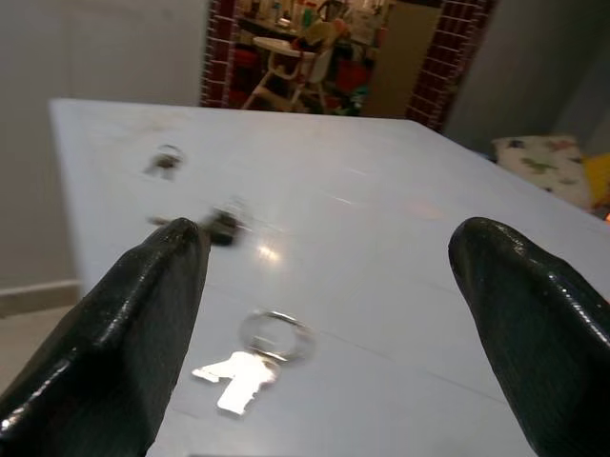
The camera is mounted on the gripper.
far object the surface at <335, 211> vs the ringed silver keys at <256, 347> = The surface at <335, 211>.
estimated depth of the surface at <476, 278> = 0.091 m.
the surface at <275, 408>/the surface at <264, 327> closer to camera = The surface at <275, 408>.
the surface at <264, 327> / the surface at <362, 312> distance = 0.085 m.
